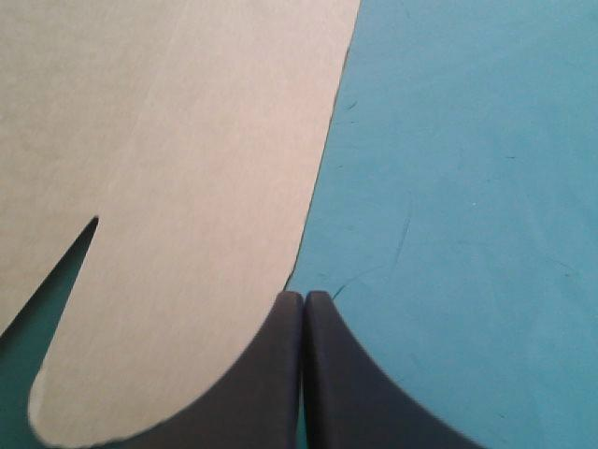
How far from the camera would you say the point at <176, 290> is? roughly 21.6 cm
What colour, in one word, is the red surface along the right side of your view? Blue
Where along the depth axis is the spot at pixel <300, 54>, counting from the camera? roughly 26.6 cm
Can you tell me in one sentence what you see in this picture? A flat tan piece with a rounded end and a narrow gap on its left lies over a blue-green surface, with the dark tips of my gripper at the bottom.
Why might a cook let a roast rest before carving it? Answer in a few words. To keep it juicy
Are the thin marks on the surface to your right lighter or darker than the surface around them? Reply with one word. Darker
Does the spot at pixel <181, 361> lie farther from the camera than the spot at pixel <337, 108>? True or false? false
